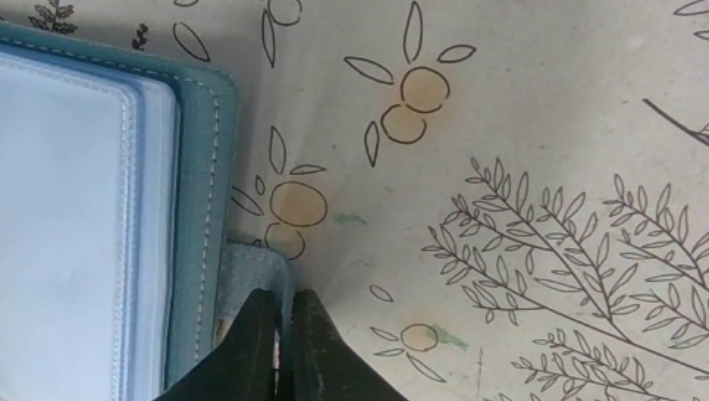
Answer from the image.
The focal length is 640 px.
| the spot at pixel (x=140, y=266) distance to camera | 133mm. |
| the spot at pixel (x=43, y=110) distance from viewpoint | 121mm. |
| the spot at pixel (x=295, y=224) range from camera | 143mm. |
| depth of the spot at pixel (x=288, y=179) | 138mm. |
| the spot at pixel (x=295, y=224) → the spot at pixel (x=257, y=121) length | 25mm. |
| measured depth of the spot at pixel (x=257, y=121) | 134mm. |
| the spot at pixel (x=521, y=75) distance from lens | 125mm. |
